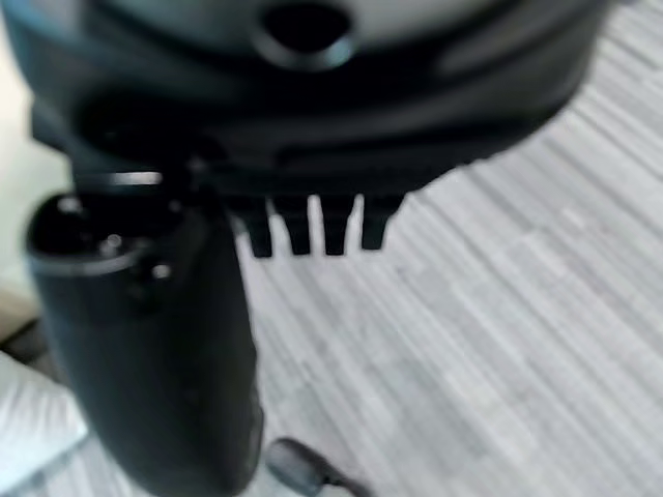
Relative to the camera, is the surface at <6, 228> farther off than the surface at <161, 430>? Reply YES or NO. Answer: YES
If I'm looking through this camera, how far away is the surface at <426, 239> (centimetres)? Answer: 66.8
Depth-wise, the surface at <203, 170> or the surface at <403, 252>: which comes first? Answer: surface at <203, 170>
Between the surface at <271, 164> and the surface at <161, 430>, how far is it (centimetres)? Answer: 8.0
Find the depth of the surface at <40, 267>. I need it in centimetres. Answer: 6.4
